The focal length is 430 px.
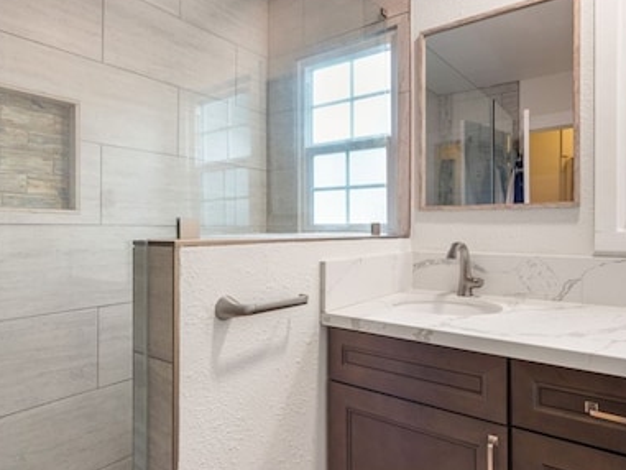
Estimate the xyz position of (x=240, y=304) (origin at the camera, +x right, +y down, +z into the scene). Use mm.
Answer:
(-160, 160, 1022)

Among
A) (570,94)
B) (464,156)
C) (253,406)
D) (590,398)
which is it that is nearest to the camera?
(590,398)

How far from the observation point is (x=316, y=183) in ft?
5.80

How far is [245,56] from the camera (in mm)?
1781

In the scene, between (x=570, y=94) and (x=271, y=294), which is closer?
(x=271, y=294)

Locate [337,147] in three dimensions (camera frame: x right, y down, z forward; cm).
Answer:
(12, -38, 181)

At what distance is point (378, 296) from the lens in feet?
5.04

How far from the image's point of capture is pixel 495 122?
5.01 feet

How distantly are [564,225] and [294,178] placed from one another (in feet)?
3.39

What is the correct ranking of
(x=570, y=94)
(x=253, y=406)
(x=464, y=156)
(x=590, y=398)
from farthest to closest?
(x=464, y=156) → (x=570, y=94) → (x=253, y=406) → (x=590, y=398)

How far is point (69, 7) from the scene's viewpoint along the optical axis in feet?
4.84

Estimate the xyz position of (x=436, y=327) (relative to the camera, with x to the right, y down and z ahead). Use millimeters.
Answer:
(318, 234, 1060)

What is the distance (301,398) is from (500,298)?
31.5 inches

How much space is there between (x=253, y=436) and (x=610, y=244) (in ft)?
4.00

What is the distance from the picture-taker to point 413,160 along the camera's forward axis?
5.79 feet

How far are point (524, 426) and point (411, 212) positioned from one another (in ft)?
3.31

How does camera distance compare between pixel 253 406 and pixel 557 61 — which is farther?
pixel 557 61

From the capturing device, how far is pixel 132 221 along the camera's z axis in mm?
1531

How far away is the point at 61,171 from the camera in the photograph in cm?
150

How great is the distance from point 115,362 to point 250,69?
1202 millimetres

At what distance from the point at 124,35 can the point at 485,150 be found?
1.37m

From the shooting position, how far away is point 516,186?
150cm

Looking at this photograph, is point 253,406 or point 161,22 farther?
point 161,22
